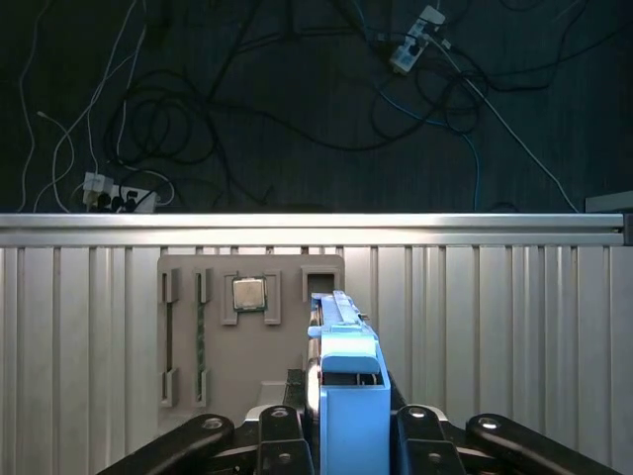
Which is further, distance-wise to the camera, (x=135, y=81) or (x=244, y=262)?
(x=135, y=81)

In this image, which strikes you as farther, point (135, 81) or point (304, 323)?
point (135, 81)

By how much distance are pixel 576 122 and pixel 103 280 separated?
1.493m

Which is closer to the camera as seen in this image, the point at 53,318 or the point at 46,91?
the point at 53,318

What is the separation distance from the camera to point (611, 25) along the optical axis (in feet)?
4.319

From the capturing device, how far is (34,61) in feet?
4.136

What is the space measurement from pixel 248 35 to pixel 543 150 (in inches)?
41.53

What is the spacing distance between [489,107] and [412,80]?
27.2cm

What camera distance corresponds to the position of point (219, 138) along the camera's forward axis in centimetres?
126.3

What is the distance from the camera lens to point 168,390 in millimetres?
408

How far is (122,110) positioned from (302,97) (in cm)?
58.6

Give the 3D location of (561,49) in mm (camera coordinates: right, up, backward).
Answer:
(829, 651, -1310)

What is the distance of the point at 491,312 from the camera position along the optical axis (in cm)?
45.3

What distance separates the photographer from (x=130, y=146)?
1.257m

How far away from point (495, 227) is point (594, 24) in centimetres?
134.2

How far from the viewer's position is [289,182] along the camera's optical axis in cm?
126.8

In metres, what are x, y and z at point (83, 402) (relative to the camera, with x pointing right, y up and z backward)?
(-0.261, -0.179, -0.434)

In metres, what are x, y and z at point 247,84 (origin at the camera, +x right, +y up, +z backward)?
(-0.223, 0.512, -1.267)

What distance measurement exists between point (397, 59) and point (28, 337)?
1248mm

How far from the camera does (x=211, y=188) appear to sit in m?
1.259

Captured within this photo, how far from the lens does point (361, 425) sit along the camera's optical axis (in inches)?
4.50
